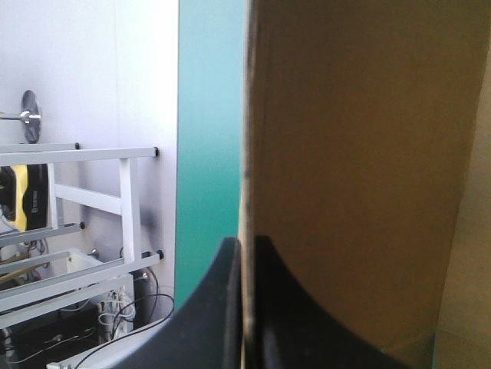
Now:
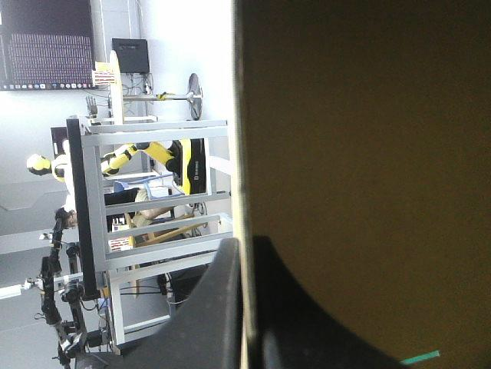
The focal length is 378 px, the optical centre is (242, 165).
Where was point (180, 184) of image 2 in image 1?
[12, 219]
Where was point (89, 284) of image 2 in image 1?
out of view
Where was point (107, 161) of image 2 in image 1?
out of view
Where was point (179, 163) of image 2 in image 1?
[10, 194]
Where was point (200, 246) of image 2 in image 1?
[51, 289]
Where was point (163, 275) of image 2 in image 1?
[1, 330]
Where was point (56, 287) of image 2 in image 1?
out of view
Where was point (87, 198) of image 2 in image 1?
out of view
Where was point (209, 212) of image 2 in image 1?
[53, 250]
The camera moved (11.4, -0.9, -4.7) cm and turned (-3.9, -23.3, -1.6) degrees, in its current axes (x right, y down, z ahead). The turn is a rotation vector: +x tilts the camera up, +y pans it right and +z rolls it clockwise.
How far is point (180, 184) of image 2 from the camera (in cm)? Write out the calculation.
Same point in image 1: (12, 219)
Lens distortion: small
With the camera's turn undone = (12, 219) rotated by (3.9, 23.3, 1.6) degrees = (189, 184)
Shift in x = 189 - 180 = 9 px, too small to triangulate
Depth ≈ 368.9 cm
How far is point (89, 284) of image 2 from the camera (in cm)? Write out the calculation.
Same point in image 1: out of view, so can't triangulate
Depth ≈ 165.3 cm
